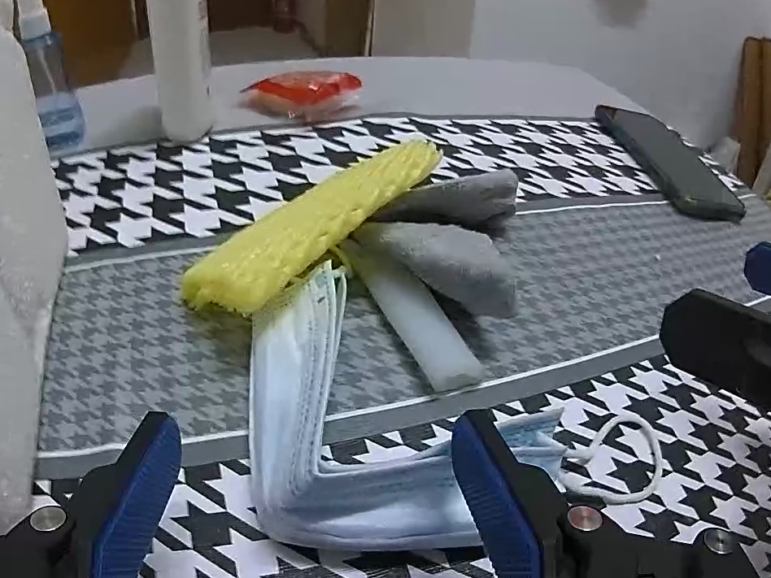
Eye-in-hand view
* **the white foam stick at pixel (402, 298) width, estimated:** 21 millimetres
